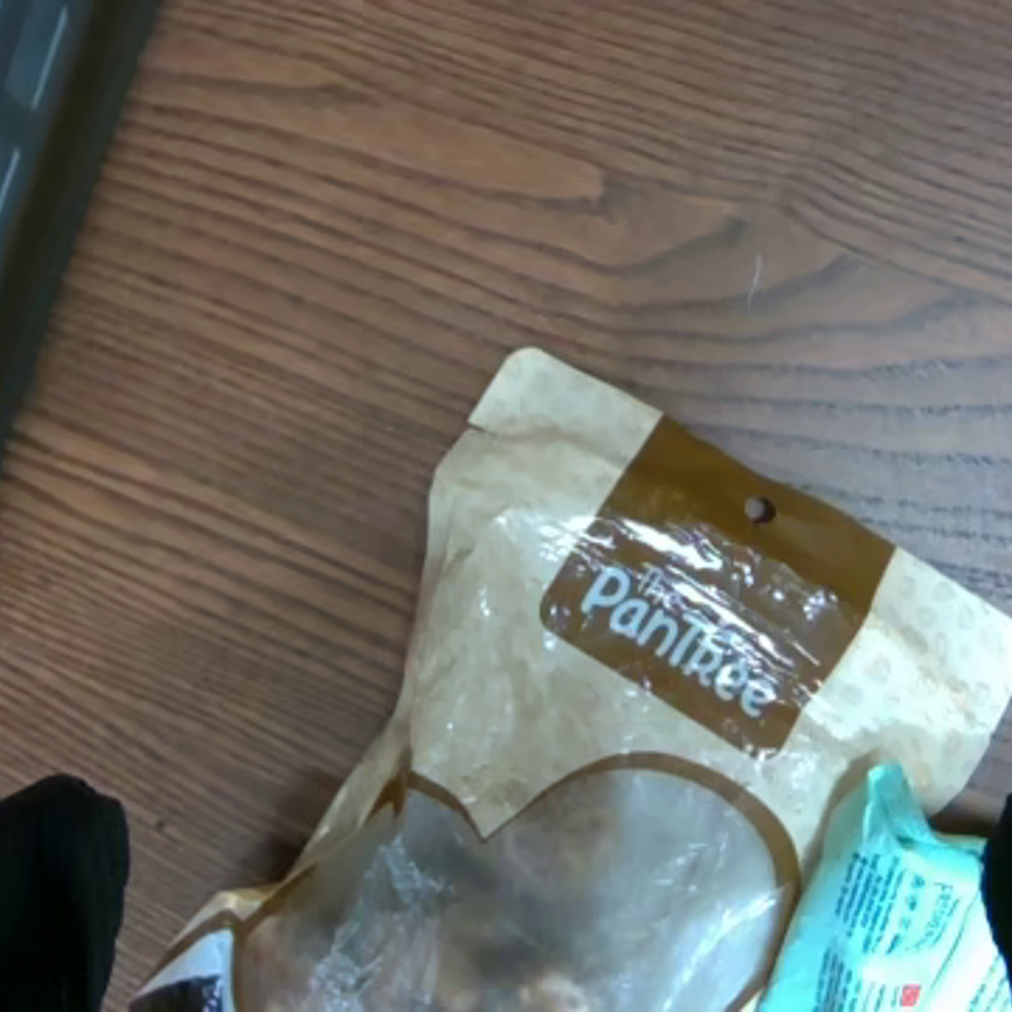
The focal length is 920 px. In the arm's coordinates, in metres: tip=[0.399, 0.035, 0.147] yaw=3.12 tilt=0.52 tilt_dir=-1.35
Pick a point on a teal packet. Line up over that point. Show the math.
Teal packet: at (889, 945)
Going straight down, the gripper lands at: (611, 670)
Offset right in the image ≈ 0.063 m
Offset up in the image ≈ -0.060 m
Image right, in the arm's axes = (cos(yaw), sin(yaw)) = (cos(3.12), sin(3.12)) = (-1.000, 0.022)
Image up, in the arm's axes = (-sin(yaw), cos(yaw)) = (-0.022, -1.000)
Move = offset right × image right + offset up × image up = 0.063 × (-1.000, 0.022) + (-0.060) × (-0.022, -1.000) = (-0.062, 0.061) m
Goal = tip + move = (0.399, 0.035) + (-0.062, 0.061) = (0.337, 0.096) m
Length of the move = √((-0.062)² + 0.061²) = 0.087 m
Lined up before the move (within 0.02 m)? 0.087 ≥ 0.02, so no
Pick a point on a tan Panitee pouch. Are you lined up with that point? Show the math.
Tan Panitee pouch: at (690, 650)
Going straight down, the gripper lands at: (611, 670)
Offset right in the image ≈ 0.019 m
Offset up in the image ≈ 0.005 m
Image right, in the arm's axes = (cos(yaw), sin(yaw)) = (cos(3.12), sin(3.12)) = (-1.000, 0.022)
Image up, in the arm's axes = (-sin(yaw), cos(yaw)) = (-0.022, -1.000)
Move = offset right × image right + offset up × image up = 0.019 × (-1.000, 0.022) + 0.005 × (-0.022, -1.000) = (-0.019, -0.005) m
Goal = tip + move = (0.399, 0.035) + (-0.019, -0.005) = (0.380, 0.030) m
Length of the move = √((-0.019)² + (-0.005)²) = 0.01965 m
Lined up (within 0.02 m)? 0.01965 < 0.02, so yes
